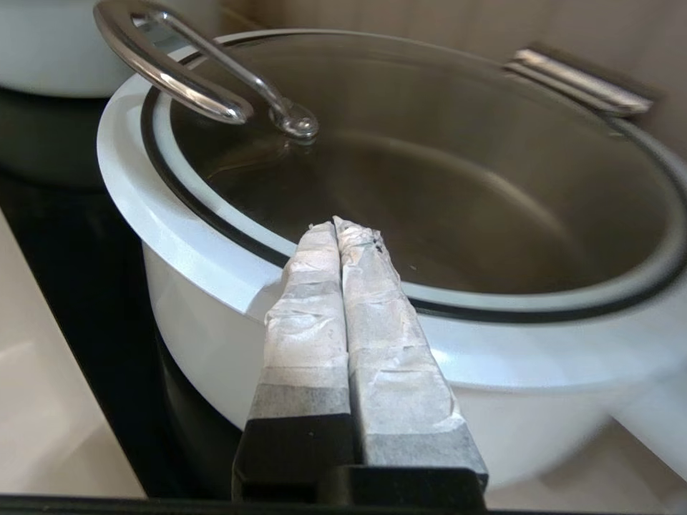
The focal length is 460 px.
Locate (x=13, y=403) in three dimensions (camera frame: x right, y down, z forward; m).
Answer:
(-0.173, 0.077, 0.225)

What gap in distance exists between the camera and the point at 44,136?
42.7 centimetres

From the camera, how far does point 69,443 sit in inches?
8.55

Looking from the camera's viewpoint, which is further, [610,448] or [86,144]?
[86,144]

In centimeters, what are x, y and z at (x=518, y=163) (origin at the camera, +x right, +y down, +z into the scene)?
(14.3, -7.7, 39.5)

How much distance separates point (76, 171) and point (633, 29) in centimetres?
47.6

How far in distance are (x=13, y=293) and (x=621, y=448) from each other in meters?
0.390

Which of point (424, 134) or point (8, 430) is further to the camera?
point (424, 134)

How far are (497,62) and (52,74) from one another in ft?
1.501

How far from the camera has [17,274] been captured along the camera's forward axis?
0.942 ft

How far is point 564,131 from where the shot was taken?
371 mm

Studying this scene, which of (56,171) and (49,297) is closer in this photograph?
(49,297)

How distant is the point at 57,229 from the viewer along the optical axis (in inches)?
12.87

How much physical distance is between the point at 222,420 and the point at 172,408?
2.8cm

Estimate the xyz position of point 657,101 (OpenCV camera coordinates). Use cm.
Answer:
(24.6, -12.3, 38.6)

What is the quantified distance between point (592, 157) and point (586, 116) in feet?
0.126

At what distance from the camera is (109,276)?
1.002 ft

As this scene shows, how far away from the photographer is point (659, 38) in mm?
373

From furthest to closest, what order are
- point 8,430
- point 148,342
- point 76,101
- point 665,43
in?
1. point 76,101
2. point 665,43
3. point 148,342
4. point 8,430

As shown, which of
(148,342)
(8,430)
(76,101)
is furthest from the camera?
(76,101)

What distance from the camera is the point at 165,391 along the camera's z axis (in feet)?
0.821

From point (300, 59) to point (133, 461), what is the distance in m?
0.305

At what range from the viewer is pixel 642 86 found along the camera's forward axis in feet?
1.279
